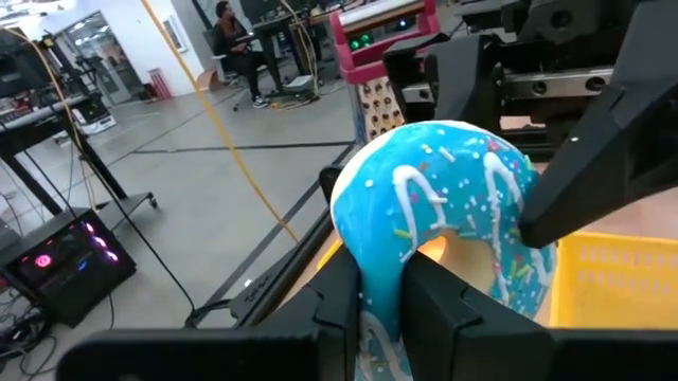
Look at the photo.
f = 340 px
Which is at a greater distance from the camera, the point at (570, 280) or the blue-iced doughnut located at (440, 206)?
the point at (570, 280)
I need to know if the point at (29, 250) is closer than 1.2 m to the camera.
no
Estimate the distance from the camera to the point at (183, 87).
5.834 m
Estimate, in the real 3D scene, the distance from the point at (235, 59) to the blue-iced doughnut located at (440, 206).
4.808 m
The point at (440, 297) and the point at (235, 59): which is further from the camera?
the point at (235, 59)
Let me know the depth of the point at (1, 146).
2.033 m
